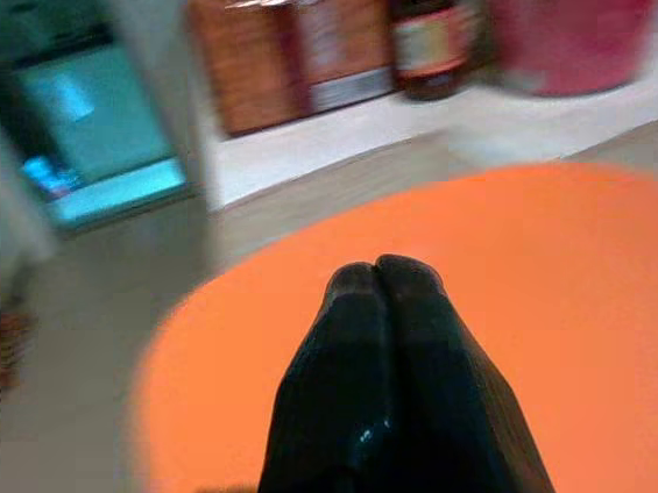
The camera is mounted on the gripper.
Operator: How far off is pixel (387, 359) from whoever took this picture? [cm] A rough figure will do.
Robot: Approx. 6 cm
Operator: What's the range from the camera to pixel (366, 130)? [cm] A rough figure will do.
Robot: Approx. 38 cm
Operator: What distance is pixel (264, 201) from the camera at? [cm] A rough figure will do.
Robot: Approx. 31 cm
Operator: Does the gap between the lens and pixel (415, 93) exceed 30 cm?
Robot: Yep
